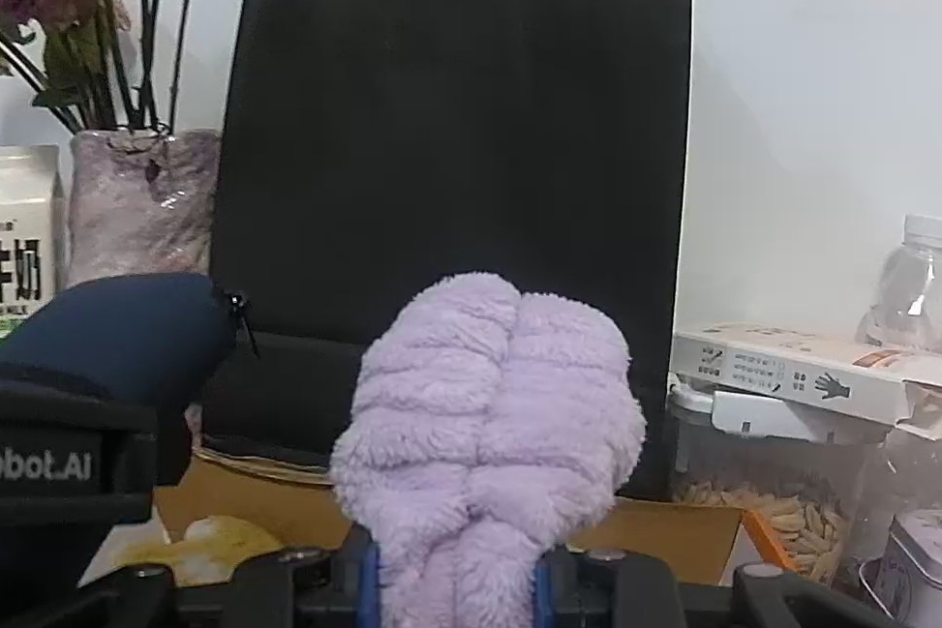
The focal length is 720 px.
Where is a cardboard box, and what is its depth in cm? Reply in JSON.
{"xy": [684, 525], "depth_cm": 32.9}
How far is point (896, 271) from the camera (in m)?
0.38
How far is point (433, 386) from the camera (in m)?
0.14
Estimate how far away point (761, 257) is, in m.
0.41
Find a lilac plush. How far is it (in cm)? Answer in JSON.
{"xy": [491, 419], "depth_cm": 13.3}
